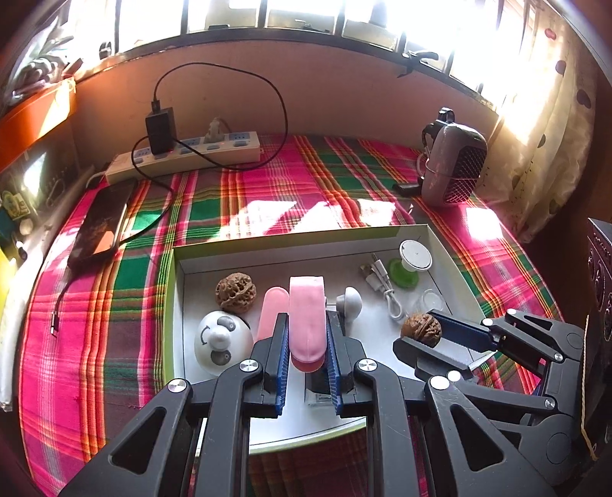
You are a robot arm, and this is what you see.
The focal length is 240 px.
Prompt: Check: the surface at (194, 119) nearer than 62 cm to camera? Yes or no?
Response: Yes

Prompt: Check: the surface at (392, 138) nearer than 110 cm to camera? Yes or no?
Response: Yes

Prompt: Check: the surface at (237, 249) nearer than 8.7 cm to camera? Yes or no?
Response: No

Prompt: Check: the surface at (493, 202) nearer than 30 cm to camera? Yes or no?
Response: No

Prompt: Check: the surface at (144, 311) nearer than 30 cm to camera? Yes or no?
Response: Yes

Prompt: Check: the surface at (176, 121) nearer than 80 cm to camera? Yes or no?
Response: Yes

